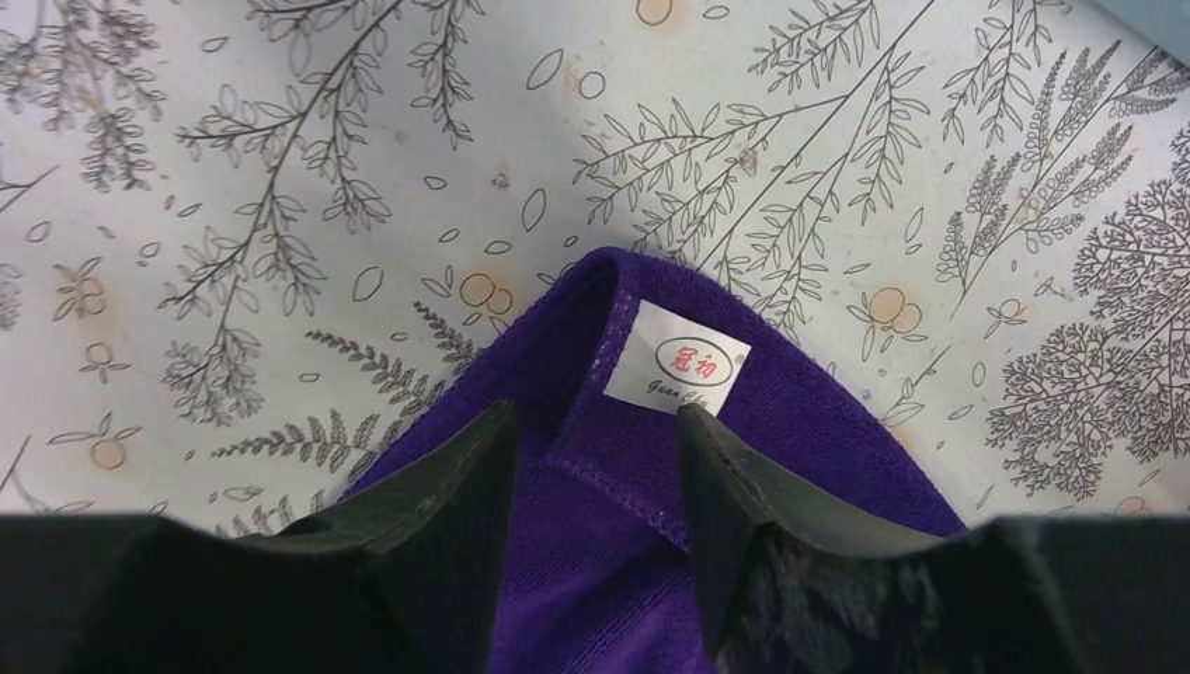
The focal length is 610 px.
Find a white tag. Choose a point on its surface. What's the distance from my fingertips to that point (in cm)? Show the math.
Where the fingertips would meet: at (597, 415), depth: about 14.9 cm
White tag: at (679, 364), depth: about 15.3 cm
Ahead = object depth - fingertip depth = 15.3 - 14.9 = 0.4 cm
Right of the fingertips: about 2.1 cm
Down from the fingertips: about -1.2 cm
Total distance = sqrt(ahead^2 + right^2 + down^2) = sqrt(0.4^2 + 2.1^2 + (-1.2)^2) = 2.5 cm
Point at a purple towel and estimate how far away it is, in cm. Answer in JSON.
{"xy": [597, 596], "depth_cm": 17.5}
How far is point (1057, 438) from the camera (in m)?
0.182
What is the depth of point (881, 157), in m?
0.152
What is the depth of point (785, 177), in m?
0.152
